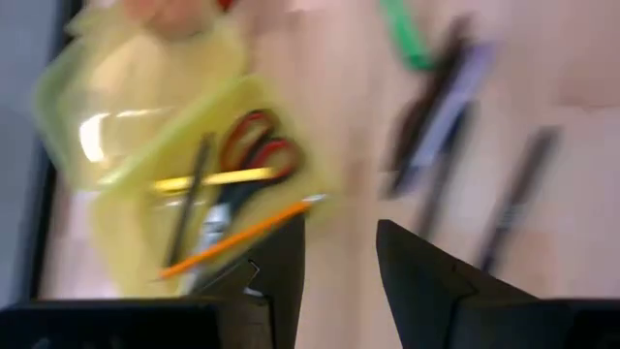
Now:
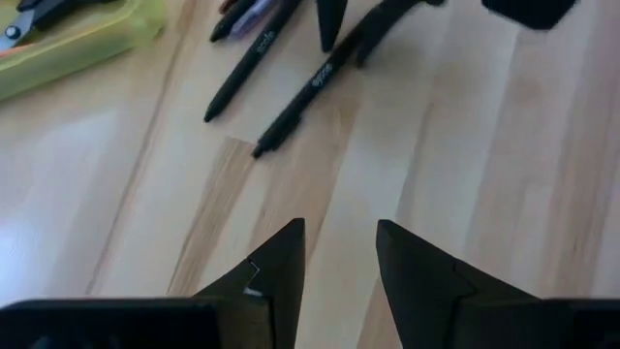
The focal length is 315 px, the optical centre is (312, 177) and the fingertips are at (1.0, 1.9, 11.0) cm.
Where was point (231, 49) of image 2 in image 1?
[405, 201]
